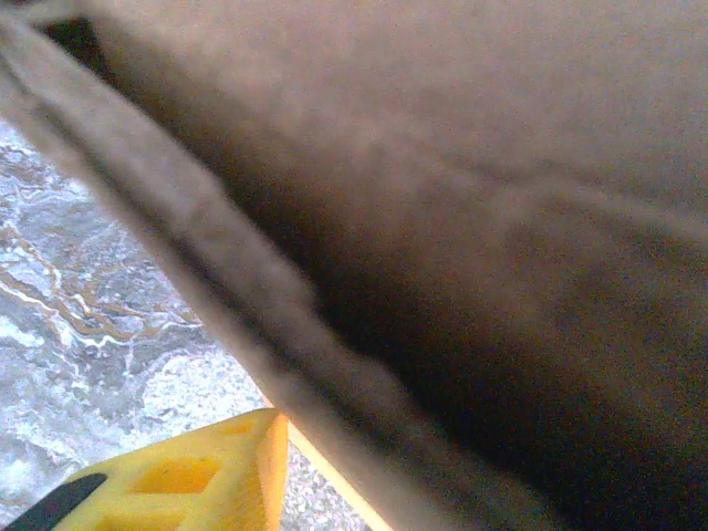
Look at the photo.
- Which sits further from the lens, pixel x=83, y=437 or pixel x=211, y=429?
- I'd go with pixel x=83, y=437.
- Kindly provide the distance between pixel x=4, y=396 and pixel x=83, y=437. I need it in mm.
- Best guess: 34 mm.
- Which one is more distant from the lens: pixel x=62, y=294 or pixel x=49, y=482?
- That would be pixel x=62, y=294.
- I'd like the distance from the camera to pixel x=4, y=396. I need it in mm.
- Maybe 158 mm.
- What's the camera depth reading for pixel x=247, y=443? I need it in mm.
- Approximately 73 mm.
